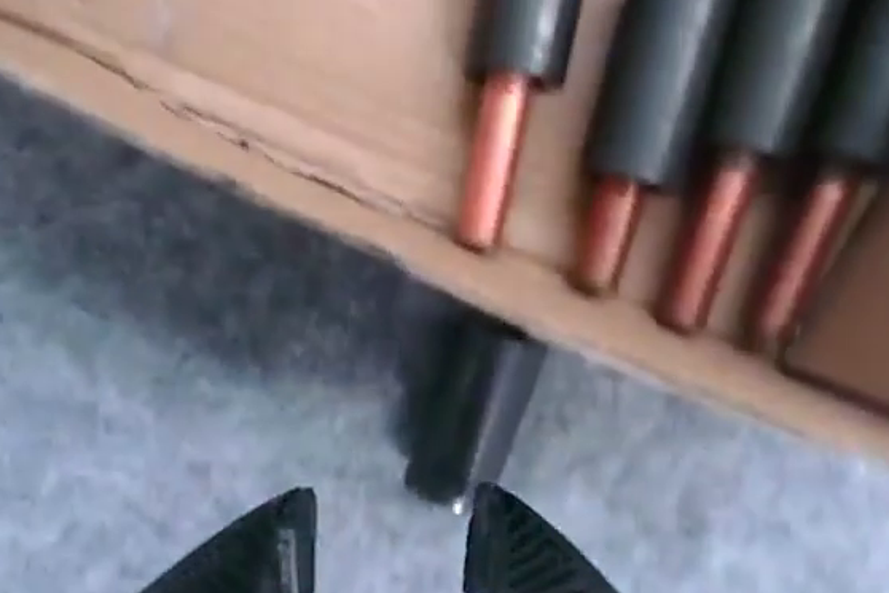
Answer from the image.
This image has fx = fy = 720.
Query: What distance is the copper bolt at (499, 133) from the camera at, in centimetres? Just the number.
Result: 13.3
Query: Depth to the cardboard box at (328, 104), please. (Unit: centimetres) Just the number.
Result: 14.0
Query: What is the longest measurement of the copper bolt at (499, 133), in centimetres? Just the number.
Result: 3.2
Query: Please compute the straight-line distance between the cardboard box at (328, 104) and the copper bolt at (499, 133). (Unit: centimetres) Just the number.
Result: 3.4
